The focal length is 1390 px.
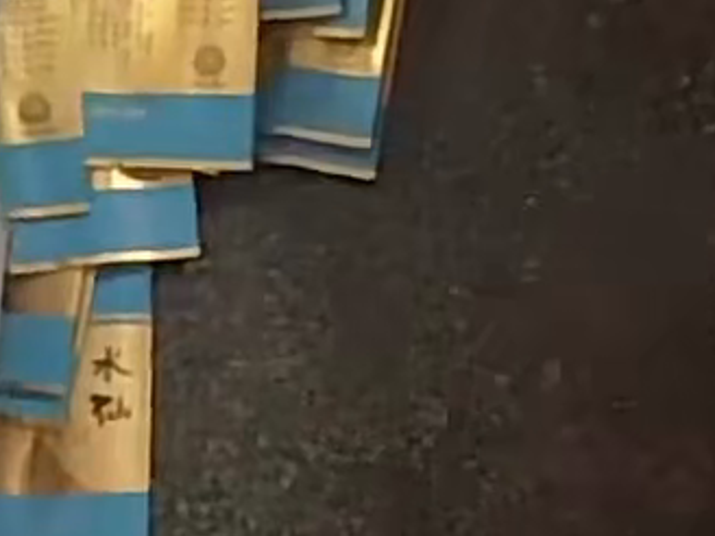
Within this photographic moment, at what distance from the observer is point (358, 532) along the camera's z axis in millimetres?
390

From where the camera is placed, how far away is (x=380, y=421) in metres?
0.397

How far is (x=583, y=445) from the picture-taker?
0.396m

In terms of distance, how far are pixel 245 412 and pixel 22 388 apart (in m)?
0.063

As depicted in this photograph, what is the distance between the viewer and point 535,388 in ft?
1.310

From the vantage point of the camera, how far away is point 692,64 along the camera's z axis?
0.419 m

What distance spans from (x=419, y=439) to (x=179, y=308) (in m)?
0.077

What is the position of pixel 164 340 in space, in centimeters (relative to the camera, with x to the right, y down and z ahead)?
(-5.5, 2.1, 39.7)

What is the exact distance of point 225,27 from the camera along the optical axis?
396 millimetres

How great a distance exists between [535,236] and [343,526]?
0.100 m

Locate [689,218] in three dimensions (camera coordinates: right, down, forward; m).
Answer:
(0.096, -0.015, 0.411)

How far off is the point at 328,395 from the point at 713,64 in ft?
0.496

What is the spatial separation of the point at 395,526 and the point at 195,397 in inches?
2.59

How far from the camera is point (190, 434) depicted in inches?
15.45

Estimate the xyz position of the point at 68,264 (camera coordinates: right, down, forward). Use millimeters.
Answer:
(-82, -1, 393)

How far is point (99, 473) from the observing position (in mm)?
387

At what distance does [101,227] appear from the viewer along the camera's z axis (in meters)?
0.394

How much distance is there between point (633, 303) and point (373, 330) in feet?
0.244
